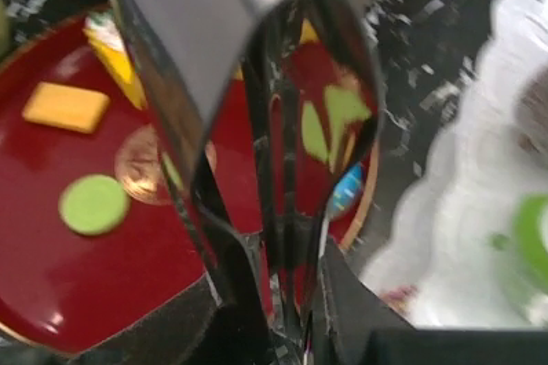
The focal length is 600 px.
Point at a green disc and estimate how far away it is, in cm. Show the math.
Pixel: (94, 200)
Edges: (59, 205), (128, 205)
Size in the image = 128 - 59 = 69 px
Physical size ≈ 4.8 cm
Depth = focal length * physical size / size in the image = 600 * 4.8 / 69 = 41.7 cm
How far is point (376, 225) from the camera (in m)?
0.405
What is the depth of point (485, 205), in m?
0.255
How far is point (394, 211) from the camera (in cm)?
41.1
